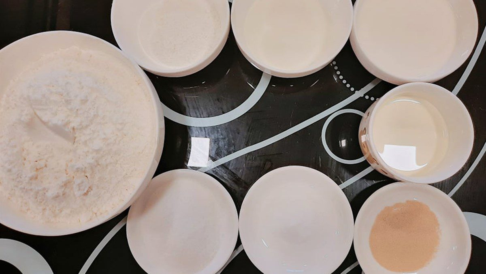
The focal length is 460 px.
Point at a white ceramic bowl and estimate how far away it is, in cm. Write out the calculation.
Pixel: (451, 120)
Edge pixels: (359, 138), (473, 128)
Apparent size = sqrt((473 - 359)^2 + (138 - 128)^2) = 114 px
Actual size: about 9.5 cm
Distance = focal length * actual size / apparent size = 460 * 9.5 / 114 = 38.3 cm
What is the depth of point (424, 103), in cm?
40.0
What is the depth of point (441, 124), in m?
0.398
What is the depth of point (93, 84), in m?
0.361
